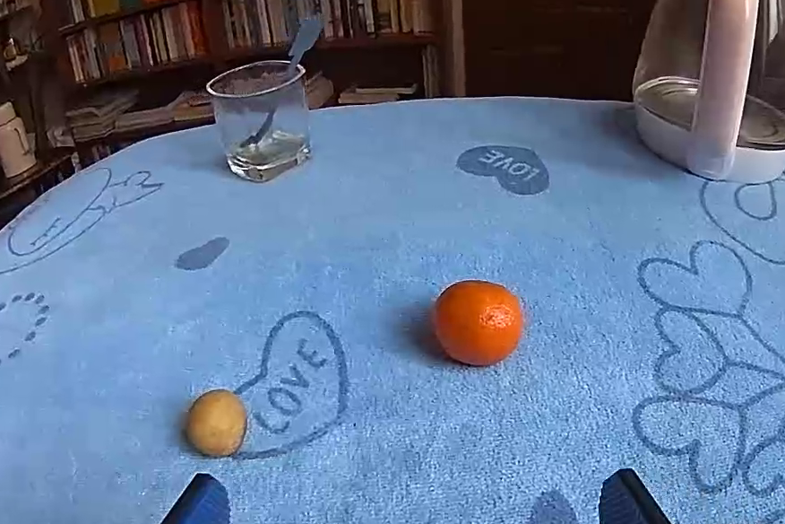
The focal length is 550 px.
Q: Which has the shorter real-world length, the loose orange at <479, 321> or the small yellow fruit at <218, 423>?
A: small yellow fruit
Q: If the robot picked up the loose orange at <479, 321>, which horizontal direction would it need to carry it to reach the small yellow fruit at <218, 423>?
A: left
Q: In the image, should the loose orange at <479, 321> move up or down to reach the small yellow fruit at <218, 423>?
A: down
